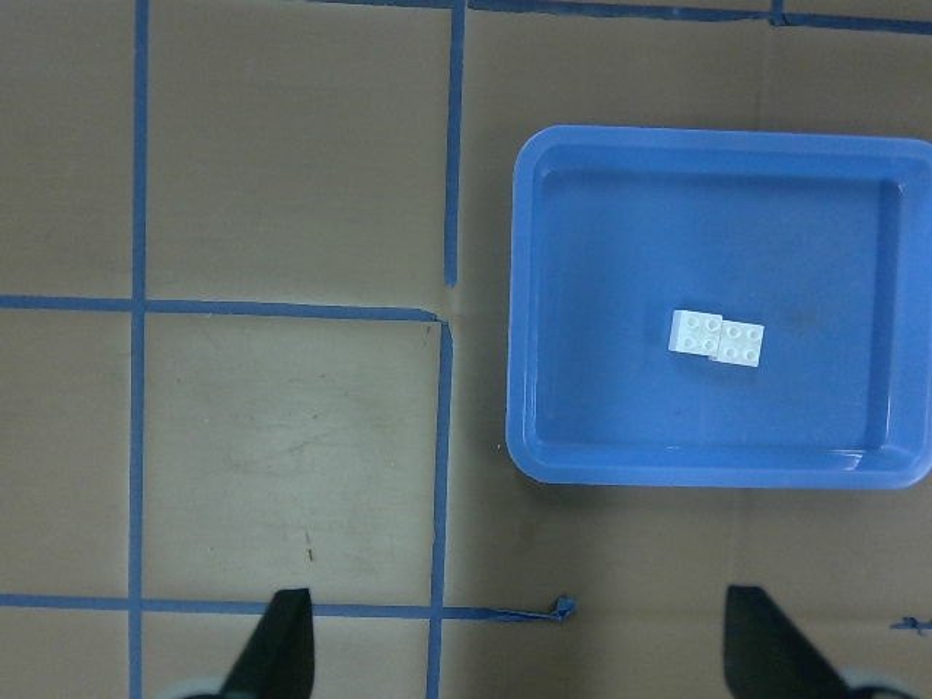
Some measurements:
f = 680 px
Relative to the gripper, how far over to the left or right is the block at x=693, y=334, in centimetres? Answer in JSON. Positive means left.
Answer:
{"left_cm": -15.7}
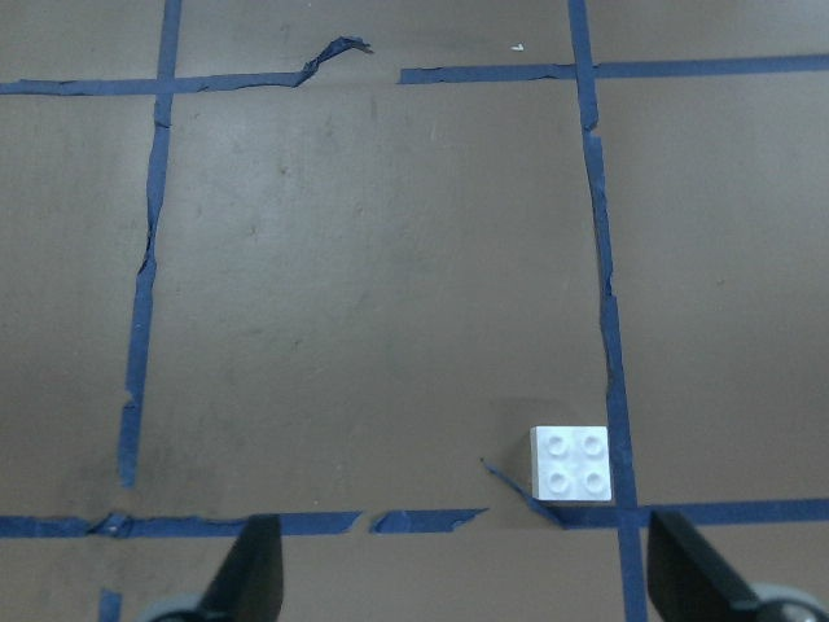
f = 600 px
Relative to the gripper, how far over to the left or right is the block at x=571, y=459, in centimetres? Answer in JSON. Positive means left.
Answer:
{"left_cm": -5.6}
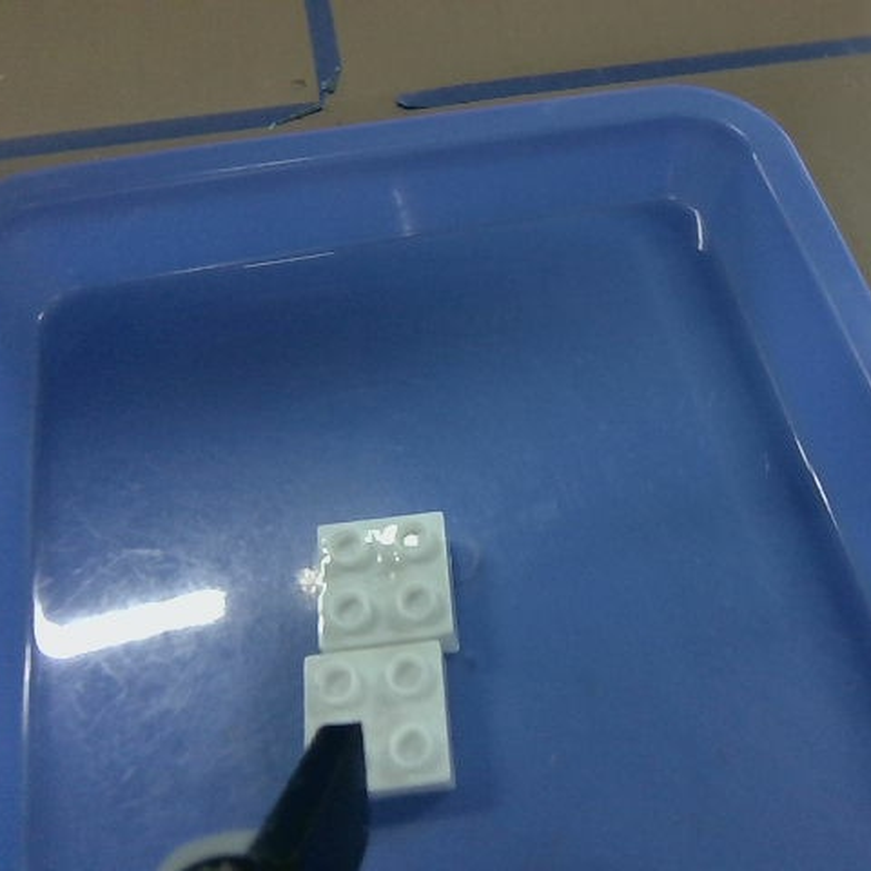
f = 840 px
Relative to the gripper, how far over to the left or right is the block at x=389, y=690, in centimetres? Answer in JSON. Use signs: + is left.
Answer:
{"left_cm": 5.0}
